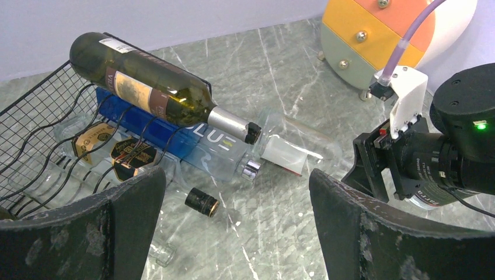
To close the horizontal gap between the blue bottle at column 192, row 142 and the gripper by moving only the gripper, should it be shifted left or right?
=> left
In standard image coordinates, is the x value of the dark green wine bottle at column 152, row 87 greater than half the image width?
=> no
Rotate this image 180 degrees: would the blue bottle at column 192, row 142 then appear lower than the dark green wine bottle at column 152, row 87?
=> no
